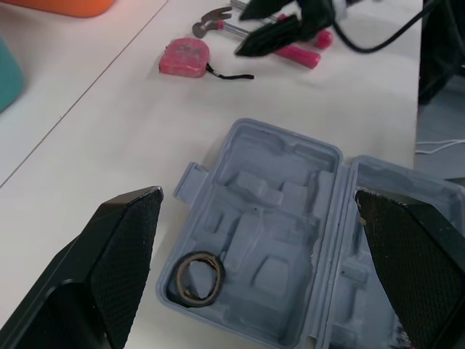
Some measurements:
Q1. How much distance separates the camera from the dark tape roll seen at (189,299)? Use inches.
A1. Looks like 8.8 in.

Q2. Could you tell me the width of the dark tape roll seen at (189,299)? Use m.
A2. I'd put it at 0.041 m.

